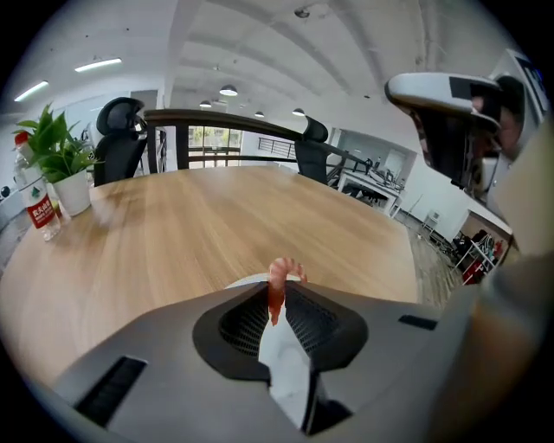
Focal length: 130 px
the surface at x=388, y=262 camera depth: 22.6cm
camera depth of the surface at x=221, y=124: 56.3cm
closest to lens, the surface at x=202, y=266 or the surface at x=250, y=187: The surface at x=202, y=266
